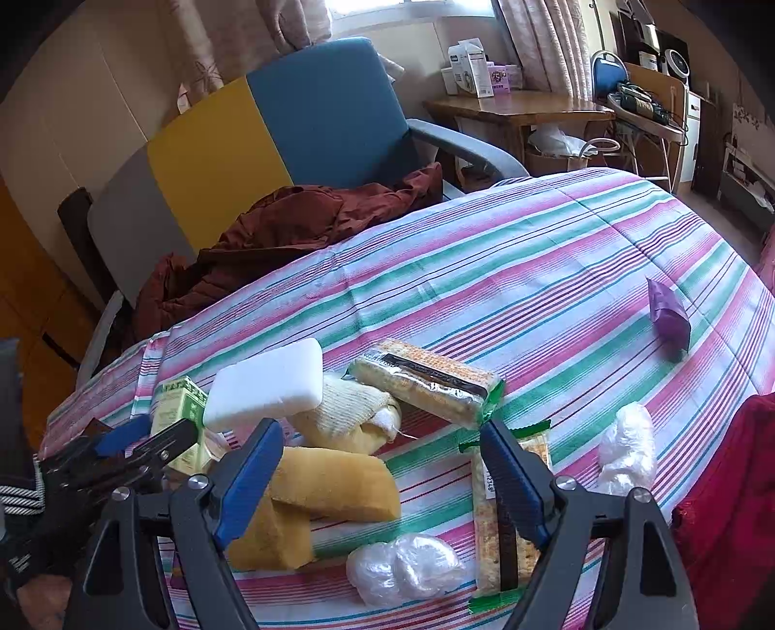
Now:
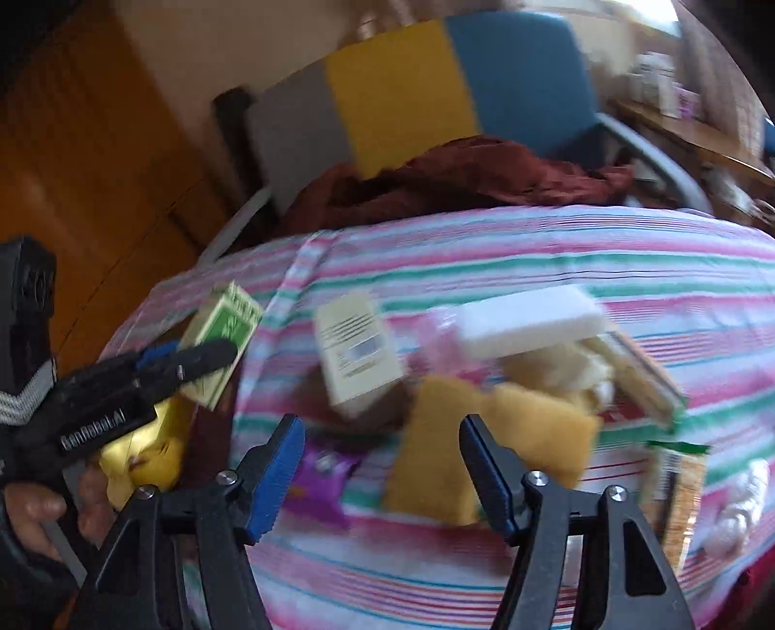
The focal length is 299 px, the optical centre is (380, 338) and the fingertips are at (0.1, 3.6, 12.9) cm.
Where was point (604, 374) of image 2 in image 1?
[379, 403]
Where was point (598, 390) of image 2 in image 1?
[378, 420]
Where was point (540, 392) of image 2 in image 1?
[313, 444]
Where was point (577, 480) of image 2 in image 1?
[370, 512]
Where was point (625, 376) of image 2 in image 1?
[411, 394]
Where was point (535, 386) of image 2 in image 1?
[314, 436]
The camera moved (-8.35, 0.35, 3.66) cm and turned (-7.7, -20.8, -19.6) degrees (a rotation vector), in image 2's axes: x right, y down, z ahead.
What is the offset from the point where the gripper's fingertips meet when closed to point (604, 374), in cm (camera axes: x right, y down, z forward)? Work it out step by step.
In image 1: (379, 403)
Lens distortion: too large to triangulate
Depth by eye ≈ 14.9 cm
Right of the camera ≈ 14.1 cm
Down from the camera ≈ 2.3 cm
From the fingertips = (right, down, depth) - fingertips = (14.1, 2.3, 14.9) - (0.1, 3.6, 12.9) = (14.0, -1.3, 2.0) cm
Between the fingers? no
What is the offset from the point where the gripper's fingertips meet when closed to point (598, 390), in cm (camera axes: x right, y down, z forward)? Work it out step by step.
In image 1: (378, 420)
Lens distortion: too large to triangulate
Depth by eye ≈ 14.6 cm
Right of the camera ≈ 13.5 cm
Down from the camera ≈ 3.2 cm
From the fingertips = (right, down, depth) - fingertips = (13.5, 3.2, 14.6) - (0.1, 3.6, 12.9) = (13.4, -0.4, 1.7) cm
Between the fingers? no
